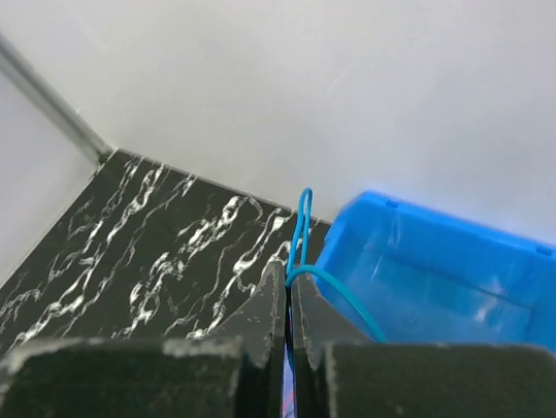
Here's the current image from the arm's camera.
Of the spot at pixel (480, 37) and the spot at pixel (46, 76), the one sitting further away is the spot at pixel (46, 76).
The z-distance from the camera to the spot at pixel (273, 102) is 36.9 cm.
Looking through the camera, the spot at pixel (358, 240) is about 47.8 cm away.
